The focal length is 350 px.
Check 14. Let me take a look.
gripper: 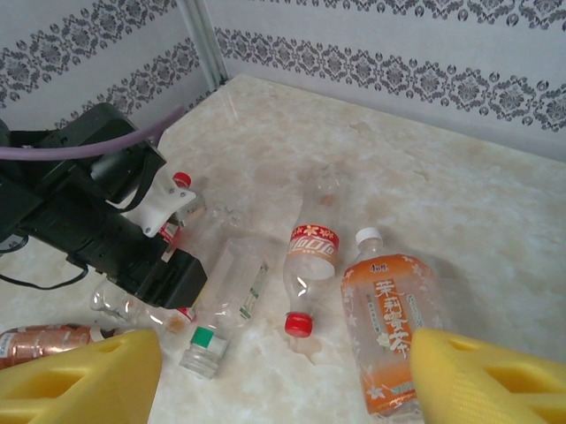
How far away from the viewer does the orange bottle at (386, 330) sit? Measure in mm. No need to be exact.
The camera sees the orange bottle at (386, 330) at a depth of 318 millimeters.

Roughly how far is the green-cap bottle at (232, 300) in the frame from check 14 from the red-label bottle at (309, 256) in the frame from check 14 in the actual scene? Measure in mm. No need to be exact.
From the green-cap bottle at (232, 300) in the frame from check 14 to the red-label bottle at (309, 256) in the frame from check 14 it is 104 millimeters.

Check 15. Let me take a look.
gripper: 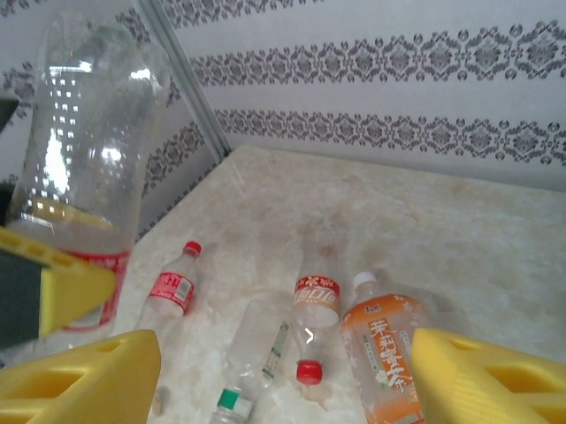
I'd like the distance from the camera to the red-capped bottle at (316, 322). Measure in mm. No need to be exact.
From where the picture was taken, the red-capped bottle at (316, 322) is about 442 millimeters away.

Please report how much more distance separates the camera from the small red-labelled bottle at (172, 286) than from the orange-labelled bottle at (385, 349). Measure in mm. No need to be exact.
The depth offset of the small red-labelled bottle at (172, 286) relative to the orange-labelled bottle at (385, 349) is 191 millimeters.

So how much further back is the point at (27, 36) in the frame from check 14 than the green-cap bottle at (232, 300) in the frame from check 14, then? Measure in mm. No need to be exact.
The extra depth of the point at (27, 36) in the frame from check 14 over the green-cap bottle at (232, 300) in the frame from check 14 is 149 millimeters.

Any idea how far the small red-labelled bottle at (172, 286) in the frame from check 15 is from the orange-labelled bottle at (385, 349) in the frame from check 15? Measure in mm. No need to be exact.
Measured in 3D, the distance from the small red-labelled bottle at (172, 286) in the frame from check 15 to the orange-labelled bottle at (385, 349) in the frame from check 15 is 337 millimeters.

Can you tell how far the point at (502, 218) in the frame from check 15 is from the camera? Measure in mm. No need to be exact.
From where the picture was taken, the point at (502, 218) in the frame from check 15 is about 511 millimeters away.

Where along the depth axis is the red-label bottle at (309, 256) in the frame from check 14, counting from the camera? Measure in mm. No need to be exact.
The red-label bottle at (309, 256) in the frame from check 14 lies at roughly 414 millimeters from the camera.

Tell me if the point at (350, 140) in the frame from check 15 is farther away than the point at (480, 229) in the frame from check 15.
yes

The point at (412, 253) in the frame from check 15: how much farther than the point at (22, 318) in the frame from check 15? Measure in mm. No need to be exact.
The additional distance from the camera to the point at (412, 253) in the frame from check 15, beyond the point at (22, 318) in the frame from check 15, is 360 millimeters.

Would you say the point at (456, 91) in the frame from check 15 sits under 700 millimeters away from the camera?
yes

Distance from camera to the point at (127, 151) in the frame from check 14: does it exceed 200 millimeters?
yes

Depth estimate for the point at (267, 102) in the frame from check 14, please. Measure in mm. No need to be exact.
Looking through the camera, the point at (267, 102) in the frame from check 14 is about 731 millimeters away.

